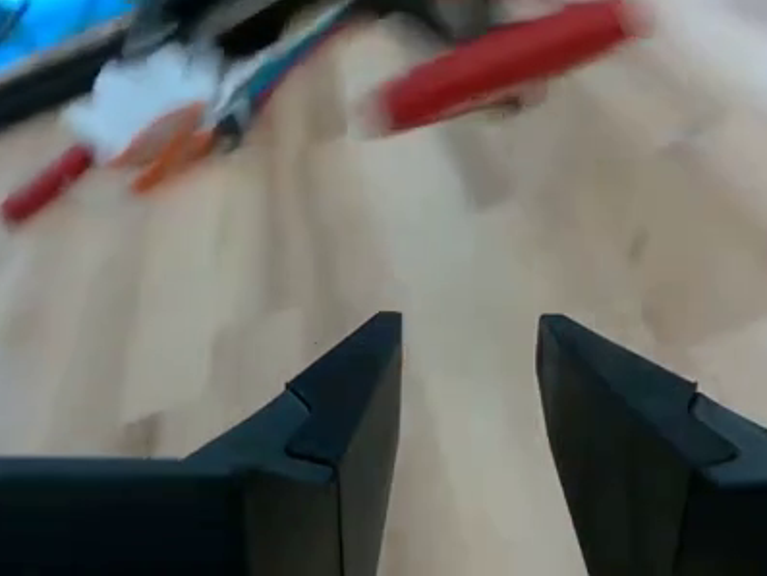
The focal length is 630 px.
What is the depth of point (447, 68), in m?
0.173
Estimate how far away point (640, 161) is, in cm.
28.9
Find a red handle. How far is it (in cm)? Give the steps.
Position in the image: (532, 51)
Edges: (380, 115), (628, 9)
Apparent size = √((628 - 380)² + (115 - 9)²) = 270 px
Actual size ≈ 7.3 cm
Depth = focal length × actual size / apparent size = 630 × 7.3 / 270 = 17.0 cm
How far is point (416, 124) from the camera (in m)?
0.180
